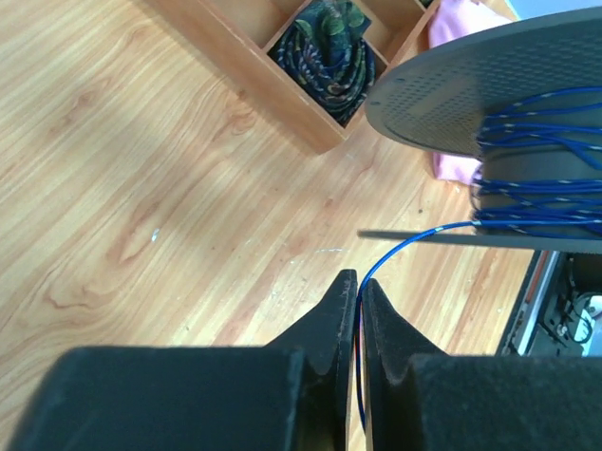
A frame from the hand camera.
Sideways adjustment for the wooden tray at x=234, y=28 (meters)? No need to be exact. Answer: Something like 0.09 meters left.
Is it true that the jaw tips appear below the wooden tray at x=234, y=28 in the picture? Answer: Yes.
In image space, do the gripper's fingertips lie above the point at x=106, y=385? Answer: Yes.
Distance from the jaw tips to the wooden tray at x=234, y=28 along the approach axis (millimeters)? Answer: 209 millimeters forward.
